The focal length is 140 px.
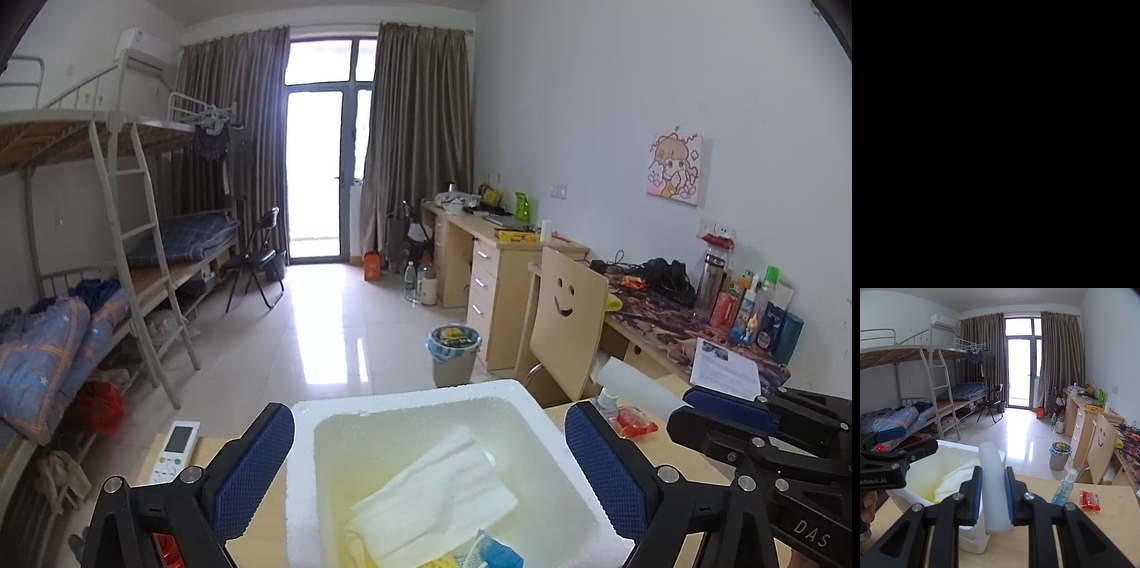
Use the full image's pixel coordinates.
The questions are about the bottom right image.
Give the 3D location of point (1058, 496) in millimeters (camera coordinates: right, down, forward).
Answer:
(148, 168, 290)

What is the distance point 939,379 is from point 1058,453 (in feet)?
10.021

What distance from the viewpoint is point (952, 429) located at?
8.063ft

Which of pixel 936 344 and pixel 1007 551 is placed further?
pixel 936 344

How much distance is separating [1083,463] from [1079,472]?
0.385 feet

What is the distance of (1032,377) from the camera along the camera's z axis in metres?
3.346

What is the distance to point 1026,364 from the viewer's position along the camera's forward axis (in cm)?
327.5

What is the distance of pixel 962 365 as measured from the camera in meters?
3.581

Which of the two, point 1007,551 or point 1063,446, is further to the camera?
point 1063,446

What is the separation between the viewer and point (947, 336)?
2.868 meters

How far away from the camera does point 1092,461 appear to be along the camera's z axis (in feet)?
2.772

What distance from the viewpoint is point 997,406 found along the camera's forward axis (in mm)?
3208

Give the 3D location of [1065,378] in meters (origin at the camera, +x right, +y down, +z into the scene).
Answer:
(1.620, -1.224, 2.934)

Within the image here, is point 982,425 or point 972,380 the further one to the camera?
point 972,380

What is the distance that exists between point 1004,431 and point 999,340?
8.056 ft

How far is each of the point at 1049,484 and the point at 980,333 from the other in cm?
389.1

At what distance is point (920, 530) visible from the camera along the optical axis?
4.3 cm
